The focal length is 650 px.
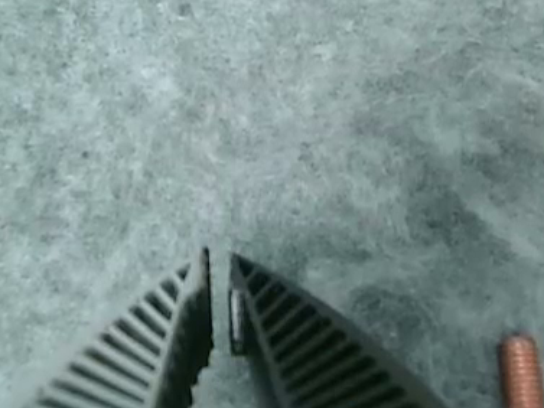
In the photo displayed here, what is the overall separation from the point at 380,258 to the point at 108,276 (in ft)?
0.212

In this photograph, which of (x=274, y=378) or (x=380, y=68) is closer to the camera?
(x=274, y=378)

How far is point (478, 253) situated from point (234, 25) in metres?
0.087

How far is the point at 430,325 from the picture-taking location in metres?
0.153

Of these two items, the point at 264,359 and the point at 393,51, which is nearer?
the point at 264,359

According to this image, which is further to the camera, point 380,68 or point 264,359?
point 380,68

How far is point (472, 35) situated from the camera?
175 mm

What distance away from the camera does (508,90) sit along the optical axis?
0.557ft

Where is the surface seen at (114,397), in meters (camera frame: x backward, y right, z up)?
(-0.093, -0.022, -0.027)

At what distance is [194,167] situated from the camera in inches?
6.38

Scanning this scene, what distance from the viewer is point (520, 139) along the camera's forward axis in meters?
0.166

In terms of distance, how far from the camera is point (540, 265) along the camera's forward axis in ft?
0.515

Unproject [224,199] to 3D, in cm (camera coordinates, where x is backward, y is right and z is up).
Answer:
(-16.0, -1.2, 0.1)

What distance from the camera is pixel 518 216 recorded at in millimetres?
160

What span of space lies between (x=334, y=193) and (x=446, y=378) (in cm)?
5.1

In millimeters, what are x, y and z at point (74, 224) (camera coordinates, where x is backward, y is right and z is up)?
(-157, -47, -5)

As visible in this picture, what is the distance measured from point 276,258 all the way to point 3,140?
0.237ft

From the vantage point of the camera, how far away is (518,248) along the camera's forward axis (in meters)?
0.158

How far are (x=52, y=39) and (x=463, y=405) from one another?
0.136 meters

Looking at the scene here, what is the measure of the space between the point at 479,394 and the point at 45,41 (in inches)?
5.40

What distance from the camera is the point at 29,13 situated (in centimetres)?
17.1
